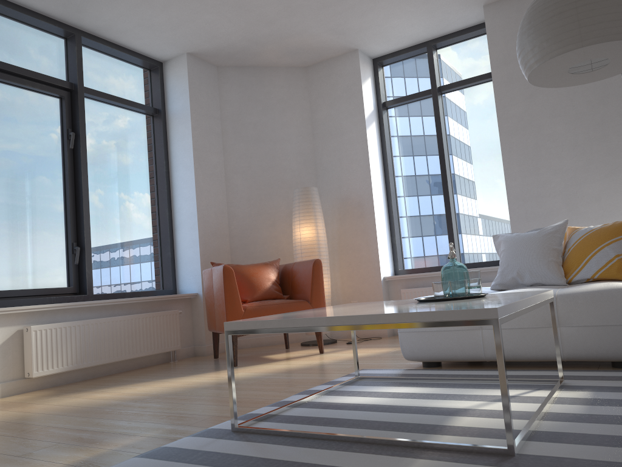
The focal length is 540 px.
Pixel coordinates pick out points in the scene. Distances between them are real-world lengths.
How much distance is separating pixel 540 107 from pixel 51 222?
4263 mm

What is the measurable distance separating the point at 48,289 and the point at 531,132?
4.26 metres

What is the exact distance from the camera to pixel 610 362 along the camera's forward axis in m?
2.98

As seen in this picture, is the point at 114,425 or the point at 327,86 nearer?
the point at 114,425

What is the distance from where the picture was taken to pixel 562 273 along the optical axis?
136 inches

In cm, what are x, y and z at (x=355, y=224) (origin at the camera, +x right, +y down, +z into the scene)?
(46, -9, 561)

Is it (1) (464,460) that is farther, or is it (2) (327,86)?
(2) (327,86)

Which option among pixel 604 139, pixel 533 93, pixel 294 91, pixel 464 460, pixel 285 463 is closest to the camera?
pixel 464 460

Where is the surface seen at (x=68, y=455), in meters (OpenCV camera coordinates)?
(-0.93, 0.85, 2.06)

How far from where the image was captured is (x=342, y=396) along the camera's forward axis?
2644 mm

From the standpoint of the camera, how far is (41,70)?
4.54 m

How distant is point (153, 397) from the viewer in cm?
315

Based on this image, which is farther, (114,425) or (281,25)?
(281,25)

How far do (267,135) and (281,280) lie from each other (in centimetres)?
171

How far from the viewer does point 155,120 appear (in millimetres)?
5526

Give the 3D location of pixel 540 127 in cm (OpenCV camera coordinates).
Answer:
(200, -92, 468)

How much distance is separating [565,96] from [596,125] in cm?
36

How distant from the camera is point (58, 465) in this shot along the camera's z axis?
1.94 metres

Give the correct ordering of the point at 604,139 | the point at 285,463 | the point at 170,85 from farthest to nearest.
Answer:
the point at 170,85, the point at 604,139, the point at 285,463

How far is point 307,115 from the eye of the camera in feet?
19.5

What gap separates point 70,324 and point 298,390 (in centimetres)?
202

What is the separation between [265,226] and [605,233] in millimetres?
3295

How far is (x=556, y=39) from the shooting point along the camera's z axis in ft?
7.66
